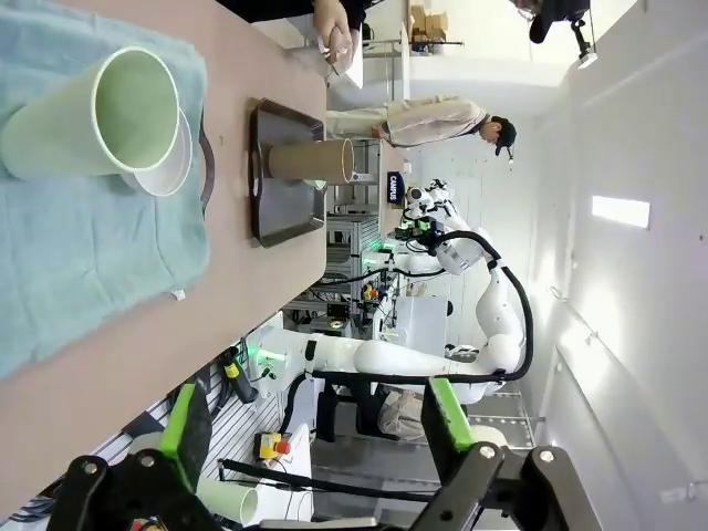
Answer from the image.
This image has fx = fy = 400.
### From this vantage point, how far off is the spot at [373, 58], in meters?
3.627 meters

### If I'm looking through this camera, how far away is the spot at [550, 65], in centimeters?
345.4 centimeters

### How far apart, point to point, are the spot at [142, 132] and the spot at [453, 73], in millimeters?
4171 millimeters

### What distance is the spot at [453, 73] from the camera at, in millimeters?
3719 millimeters

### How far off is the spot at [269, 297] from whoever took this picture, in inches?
33.1 inches

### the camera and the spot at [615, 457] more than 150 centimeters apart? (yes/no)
yes

